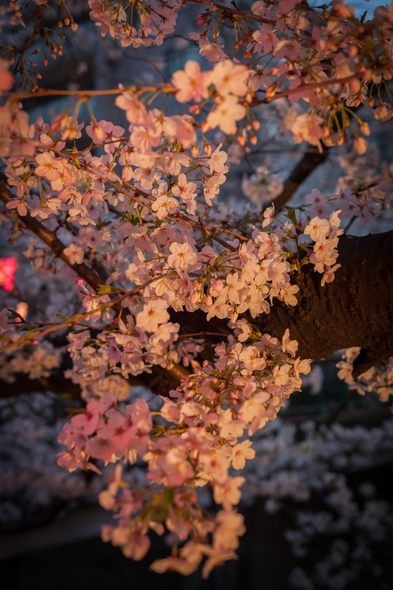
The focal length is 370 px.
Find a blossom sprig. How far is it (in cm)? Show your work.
Pixel: (187, 447)
Opposite edges: (105, 540), (288, 331)
Apparent size = √((288 − 105)² + (540 − 331)²) = 278 px
Real size ≈ 26.7 cm
Depth = focal length × real size ÷ apparent size = 370 × 26.7 ÷ 278 = 35.5 cm
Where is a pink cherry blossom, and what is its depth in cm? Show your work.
Pixel: (191, 82)
Opposite edges: (189, 101), (195, 61)
Apparent size = √((195 − 189)² + (101 − 61)²) = 40 px
Real size ≈ 3.5 cm
Depth = focal length × real size ÷ apparent size = 370 × 3.5 ÷ 40 = 32.4 cm
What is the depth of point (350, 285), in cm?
53.3
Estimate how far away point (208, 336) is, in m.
0.637
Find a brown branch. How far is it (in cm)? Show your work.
Pixel: (305, 88)
Opposite edges: (250, 103), (361, 76)
Apparent size = √((361 − 250)² + (103 − 76)²) = 114 px
Real size ≈ 9.9 cm
Depth = focal length × real size ÷ apparent size = 370 × 9.9 ÷ 114 = 32.1 cm
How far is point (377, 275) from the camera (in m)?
0.517
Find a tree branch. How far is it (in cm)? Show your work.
Pixel: (29, 40)
Opposite edges: (14, 75), (45, 4)
Apparent size = √((45 − 14)² + (75 − 4)²) = 77 px
Real size ≈ 10.4 cm
Depth = focal length × real size ÷ apparent size = 370 × 10.4 ÷ 77 = 50.0 cm
